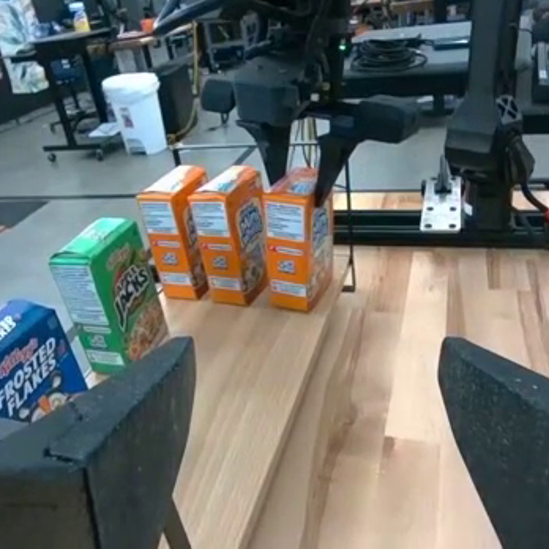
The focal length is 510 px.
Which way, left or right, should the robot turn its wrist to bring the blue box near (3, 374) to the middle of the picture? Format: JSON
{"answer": "left"}
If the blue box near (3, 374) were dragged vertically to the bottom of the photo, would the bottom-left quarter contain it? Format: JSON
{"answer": "yes"}
